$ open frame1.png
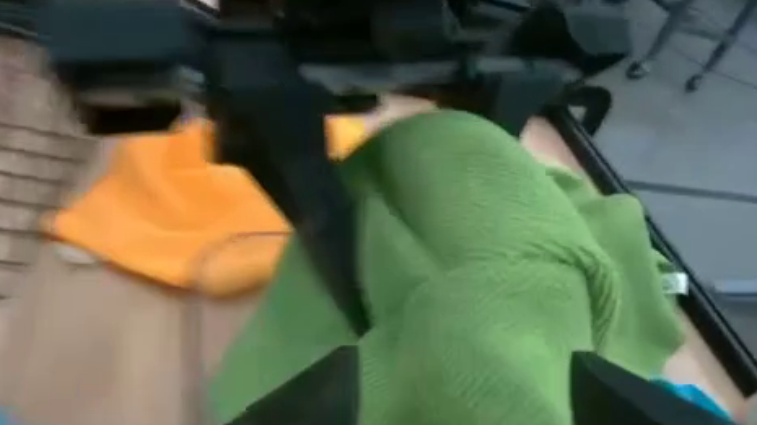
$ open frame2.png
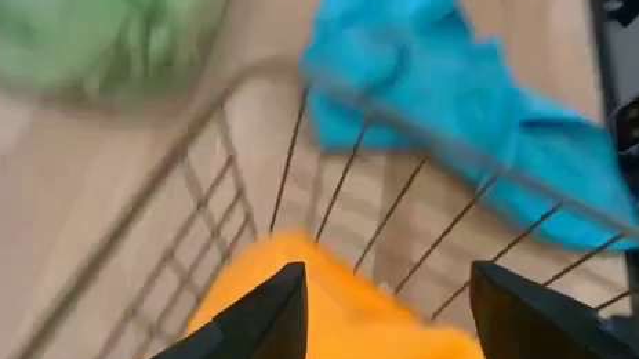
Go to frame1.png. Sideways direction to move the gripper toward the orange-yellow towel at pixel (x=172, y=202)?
left
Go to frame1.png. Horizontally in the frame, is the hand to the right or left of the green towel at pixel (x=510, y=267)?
left
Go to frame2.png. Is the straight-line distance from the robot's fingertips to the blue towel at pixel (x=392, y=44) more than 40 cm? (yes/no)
no
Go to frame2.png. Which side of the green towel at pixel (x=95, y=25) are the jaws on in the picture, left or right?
right
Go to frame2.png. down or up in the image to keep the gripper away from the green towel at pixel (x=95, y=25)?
down
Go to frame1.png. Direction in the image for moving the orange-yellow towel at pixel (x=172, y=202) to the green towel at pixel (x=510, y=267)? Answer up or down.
down
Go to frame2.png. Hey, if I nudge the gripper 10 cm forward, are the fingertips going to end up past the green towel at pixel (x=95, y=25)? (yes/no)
no
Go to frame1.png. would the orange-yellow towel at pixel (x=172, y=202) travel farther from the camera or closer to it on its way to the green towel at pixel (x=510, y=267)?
closer
